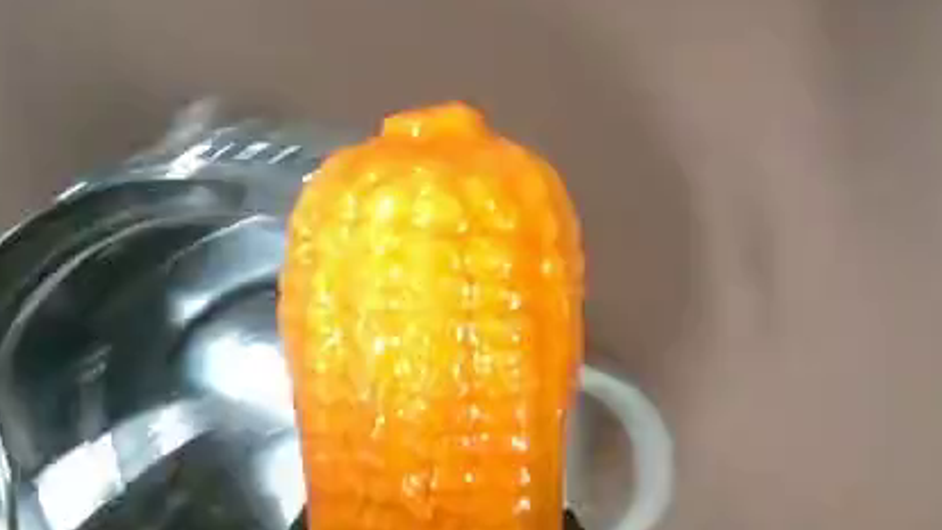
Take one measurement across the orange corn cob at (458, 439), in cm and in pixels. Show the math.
Actual size: about 3.4 cm
Endpoints: (303, 439), (560, 439)
Size in the image = 560 - 303 = 257 px
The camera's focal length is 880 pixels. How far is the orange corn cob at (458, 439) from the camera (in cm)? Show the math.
Depth = focal length * actual size / size in the image = 880 * 3.4 / 257 = 11.6 cm
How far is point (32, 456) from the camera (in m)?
0.370
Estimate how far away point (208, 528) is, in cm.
37.6
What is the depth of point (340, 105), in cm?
41.4
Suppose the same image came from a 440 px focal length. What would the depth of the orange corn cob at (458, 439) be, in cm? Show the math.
Depth = focal length * actual size / size in the image = 440 * 3.4 / 257 = 5.8 cm
